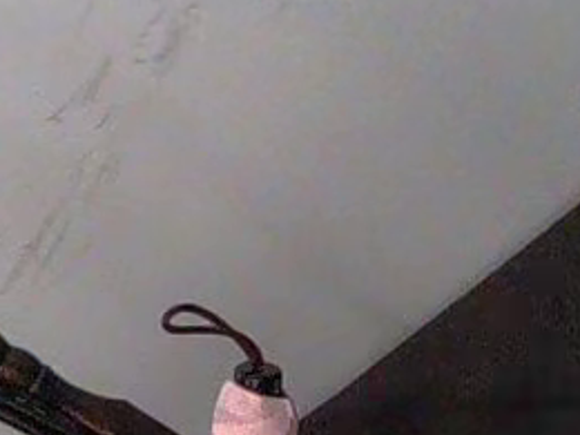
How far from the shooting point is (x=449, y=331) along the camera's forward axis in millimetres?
383

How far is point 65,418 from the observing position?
21.7 cm

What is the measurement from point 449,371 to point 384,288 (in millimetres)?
53

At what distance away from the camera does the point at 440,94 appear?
35.1 cm

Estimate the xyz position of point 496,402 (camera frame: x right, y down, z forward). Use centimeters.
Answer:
(7.6, 6.9, 32.8)

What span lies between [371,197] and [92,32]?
131mm

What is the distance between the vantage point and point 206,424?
0.453m

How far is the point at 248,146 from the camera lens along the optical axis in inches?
14.39

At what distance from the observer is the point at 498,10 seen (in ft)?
1.094

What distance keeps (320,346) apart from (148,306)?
0.084 metres

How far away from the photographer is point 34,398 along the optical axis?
215 millimetres

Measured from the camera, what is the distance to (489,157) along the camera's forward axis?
0.364 m

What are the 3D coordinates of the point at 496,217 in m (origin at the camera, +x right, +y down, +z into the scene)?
(0.085, 0.001, 0.378)

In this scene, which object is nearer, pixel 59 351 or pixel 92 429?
pixel 92 429

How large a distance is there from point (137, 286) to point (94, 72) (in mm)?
105

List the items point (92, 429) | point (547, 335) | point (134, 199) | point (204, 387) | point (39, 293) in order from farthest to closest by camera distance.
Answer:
1. point (204, 387)
2. point (39, 293)
3. point (134, 199)
4. point (547, 335)
5. point (92, 429)

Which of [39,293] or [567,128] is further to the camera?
[39,293]

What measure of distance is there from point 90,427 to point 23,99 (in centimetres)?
18.1

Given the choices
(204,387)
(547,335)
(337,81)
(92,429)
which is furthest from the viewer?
(204,387)

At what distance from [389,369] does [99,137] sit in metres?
0.167

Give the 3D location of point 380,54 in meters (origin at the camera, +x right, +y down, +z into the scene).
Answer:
(0.033, -0.060, 0.343)

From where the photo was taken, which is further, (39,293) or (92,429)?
(39,293)

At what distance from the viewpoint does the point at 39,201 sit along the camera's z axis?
0.383 m
